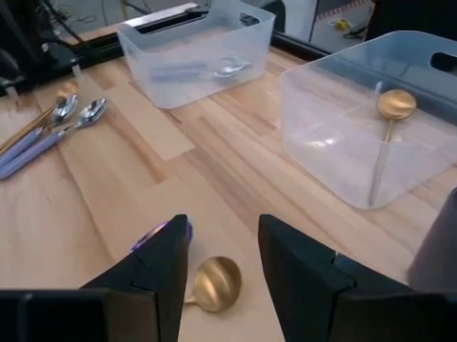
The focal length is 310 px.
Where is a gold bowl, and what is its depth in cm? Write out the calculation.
Position in the image: (215, 281)
Endpoints: (206, 312), (227, 257)
Apparent size = sqrt((227 - 206)**2 + (312 - 257)**2) = 59 px
True size ~ 4.0 cm
Distance from the camera = focal length * true size / apparent size = 310 * 4.0 / 59 = 21.0 cm
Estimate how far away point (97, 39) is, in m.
0.59
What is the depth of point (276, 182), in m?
0.31
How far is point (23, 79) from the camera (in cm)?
48.5
